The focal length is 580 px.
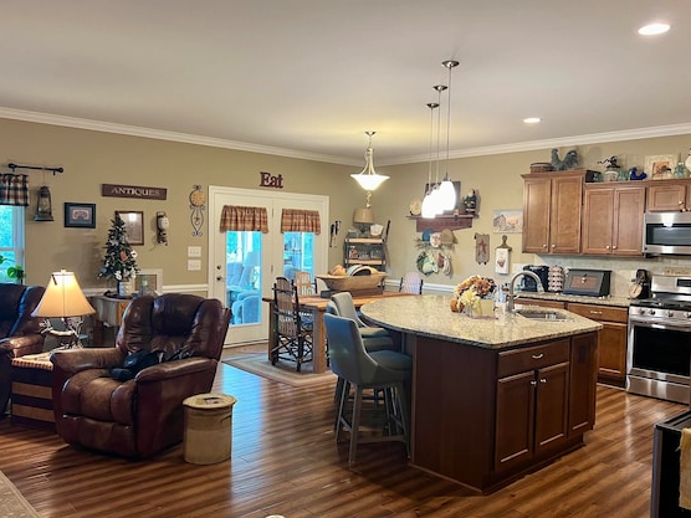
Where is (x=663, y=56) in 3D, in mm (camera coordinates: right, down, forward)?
(2045, -1304, 3695)

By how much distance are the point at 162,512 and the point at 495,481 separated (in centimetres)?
189

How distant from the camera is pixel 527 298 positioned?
21.2 ft

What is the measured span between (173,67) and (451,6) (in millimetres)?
2142

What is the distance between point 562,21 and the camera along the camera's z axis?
10.3 feet

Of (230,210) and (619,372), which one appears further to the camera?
(230,210)

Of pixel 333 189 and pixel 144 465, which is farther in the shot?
pixel 333 189

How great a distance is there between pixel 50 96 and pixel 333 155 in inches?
162

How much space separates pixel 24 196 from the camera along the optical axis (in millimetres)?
5759

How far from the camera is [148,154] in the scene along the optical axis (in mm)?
6742

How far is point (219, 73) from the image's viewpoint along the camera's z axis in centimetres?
429

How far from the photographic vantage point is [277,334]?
21.3 feet

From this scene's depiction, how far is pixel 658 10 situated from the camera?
9.76ft

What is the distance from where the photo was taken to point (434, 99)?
4.94 meters

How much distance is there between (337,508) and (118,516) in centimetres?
114

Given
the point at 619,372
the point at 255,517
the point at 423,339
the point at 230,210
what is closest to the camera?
the point at 255,517

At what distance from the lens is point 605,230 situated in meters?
6.12

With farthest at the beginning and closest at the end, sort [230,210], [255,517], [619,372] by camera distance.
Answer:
[230,210], [619,372], [255,517]

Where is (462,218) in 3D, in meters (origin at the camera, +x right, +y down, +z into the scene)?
(1.59, -0.55, 7.77)

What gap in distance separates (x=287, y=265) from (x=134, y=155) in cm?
257

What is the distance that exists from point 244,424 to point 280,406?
0.51 m

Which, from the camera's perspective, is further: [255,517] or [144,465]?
[144,465]

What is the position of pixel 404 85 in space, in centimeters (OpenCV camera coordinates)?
(46, -136, 449)
